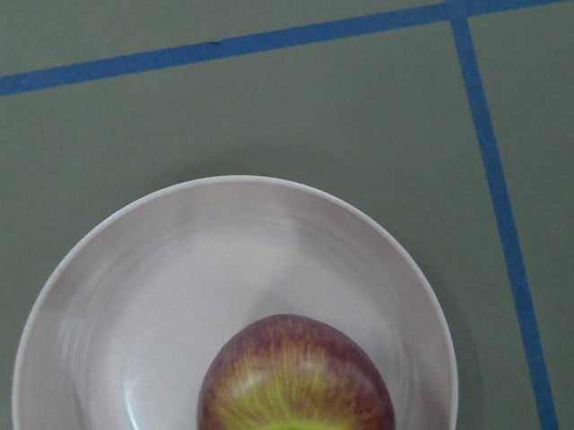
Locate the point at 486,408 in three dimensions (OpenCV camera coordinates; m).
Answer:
(0.108, 0.104, 0.224)

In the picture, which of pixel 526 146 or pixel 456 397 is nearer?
pixel 456 397

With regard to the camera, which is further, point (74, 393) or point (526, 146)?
point (526, 146)

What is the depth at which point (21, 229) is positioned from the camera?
21.4cm

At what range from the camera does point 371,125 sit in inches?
8.96

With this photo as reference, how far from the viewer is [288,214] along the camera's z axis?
0.675 ft

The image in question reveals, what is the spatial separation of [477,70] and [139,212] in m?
0.197

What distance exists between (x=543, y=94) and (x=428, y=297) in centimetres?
13.9

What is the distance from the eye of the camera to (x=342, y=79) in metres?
0.227

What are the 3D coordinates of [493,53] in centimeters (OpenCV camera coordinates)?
(11.6, -9.2, 23.4)

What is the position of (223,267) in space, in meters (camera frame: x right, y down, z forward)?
(-0.032, 0.026, 0.212)

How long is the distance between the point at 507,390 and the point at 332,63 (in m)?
0.202

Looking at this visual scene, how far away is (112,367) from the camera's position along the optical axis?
20.8 cm

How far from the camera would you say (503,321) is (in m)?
0.228

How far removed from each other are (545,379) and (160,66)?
268mm

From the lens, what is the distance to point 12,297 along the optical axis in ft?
0.698

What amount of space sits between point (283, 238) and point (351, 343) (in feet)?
0.198

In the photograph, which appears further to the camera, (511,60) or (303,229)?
(511,60)

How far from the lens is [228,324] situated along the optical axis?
21.1cm

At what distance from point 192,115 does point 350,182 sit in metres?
0.092

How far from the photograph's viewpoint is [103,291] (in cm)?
20.4
